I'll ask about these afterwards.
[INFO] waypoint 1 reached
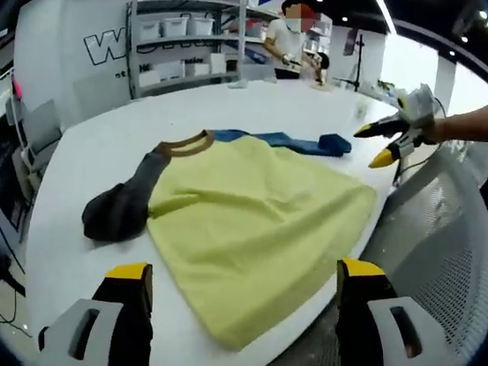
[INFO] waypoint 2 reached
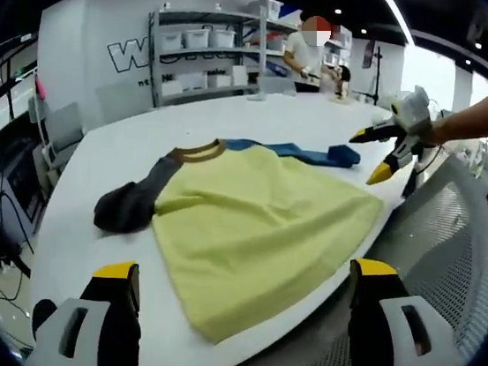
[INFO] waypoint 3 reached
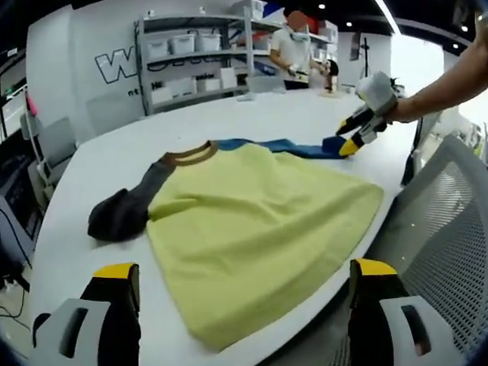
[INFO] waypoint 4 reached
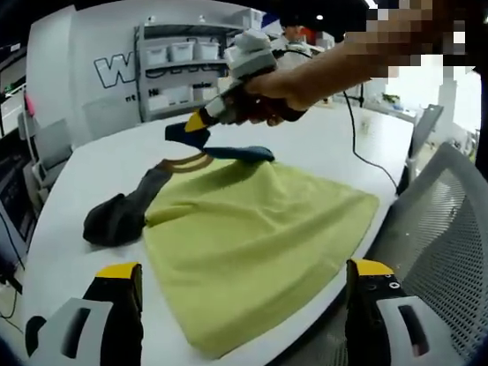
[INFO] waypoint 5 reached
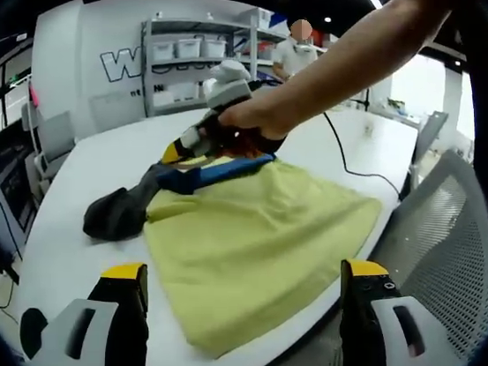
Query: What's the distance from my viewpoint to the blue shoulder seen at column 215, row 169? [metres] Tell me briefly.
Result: Maybe 0.382 meters.
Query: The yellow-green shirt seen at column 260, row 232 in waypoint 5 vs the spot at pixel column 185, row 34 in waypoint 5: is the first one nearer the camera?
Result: Yes
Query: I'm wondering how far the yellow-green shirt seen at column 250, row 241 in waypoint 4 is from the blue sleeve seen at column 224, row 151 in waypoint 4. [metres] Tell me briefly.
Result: Best guess: 0.204 meters.
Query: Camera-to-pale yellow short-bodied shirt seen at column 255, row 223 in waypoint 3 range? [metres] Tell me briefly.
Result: Looks like 0.251 meters.
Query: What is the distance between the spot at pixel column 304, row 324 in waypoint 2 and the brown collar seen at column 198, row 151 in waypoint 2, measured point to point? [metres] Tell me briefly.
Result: ~0.429 meters
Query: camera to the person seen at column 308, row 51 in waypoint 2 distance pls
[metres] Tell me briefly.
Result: 1.422 meters.
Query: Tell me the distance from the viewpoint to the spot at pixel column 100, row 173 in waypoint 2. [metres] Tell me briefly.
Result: That's 0.397 meters.
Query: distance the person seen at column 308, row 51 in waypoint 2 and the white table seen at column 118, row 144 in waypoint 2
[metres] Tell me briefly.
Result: About 1.794 meters, straight-line.
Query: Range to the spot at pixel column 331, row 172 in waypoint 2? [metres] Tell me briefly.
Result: Approximately 0.394 meters.
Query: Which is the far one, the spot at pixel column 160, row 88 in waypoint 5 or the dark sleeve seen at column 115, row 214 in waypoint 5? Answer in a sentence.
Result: The spot at pixel column 160, row 88 in waypoint 5 is farther.
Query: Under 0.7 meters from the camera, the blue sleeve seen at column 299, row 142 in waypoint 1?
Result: Yes
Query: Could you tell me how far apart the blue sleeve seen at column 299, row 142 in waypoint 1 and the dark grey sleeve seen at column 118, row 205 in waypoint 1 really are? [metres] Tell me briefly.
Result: Looks like 0.414 meters.
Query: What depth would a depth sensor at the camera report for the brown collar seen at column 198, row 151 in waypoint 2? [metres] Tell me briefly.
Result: 0.464 meters or so.
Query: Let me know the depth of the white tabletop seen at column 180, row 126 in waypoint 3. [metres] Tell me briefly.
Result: Its depth is about 0.709 meters.
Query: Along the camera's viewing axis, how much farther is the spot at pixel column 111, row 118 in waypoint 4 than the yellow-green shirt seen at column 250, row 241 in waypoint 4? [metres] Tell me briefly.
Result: Estimated 0.949 meters.
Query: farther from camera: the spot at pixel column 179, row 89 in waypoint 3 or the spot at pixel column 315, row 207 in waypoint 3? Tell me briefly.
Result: That's the spot at pixel column 179, row 89 in waypoint 3.
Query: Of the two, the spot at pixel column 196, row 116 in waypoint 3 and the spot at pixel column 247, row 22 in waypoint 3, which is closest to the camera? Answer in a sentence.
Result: The spot at pixel column 196, row 116 in waypoint 3 is closest.
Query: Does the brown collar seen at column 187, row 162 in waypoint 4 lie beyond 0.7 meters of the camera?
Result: No
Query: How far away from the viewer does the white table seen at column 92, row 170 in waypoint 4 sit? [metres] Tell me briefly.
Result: Roughly 0.460 meters.
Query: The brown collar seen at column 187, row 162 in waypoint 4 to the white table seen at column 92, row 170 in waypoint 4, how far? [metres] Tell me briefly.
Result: It's about 0.352 meters.
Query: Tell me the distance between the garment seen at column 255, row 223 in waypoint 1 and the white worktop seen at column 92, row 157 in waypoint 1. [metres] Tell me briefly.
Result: Somewhere around 0.487 meters.
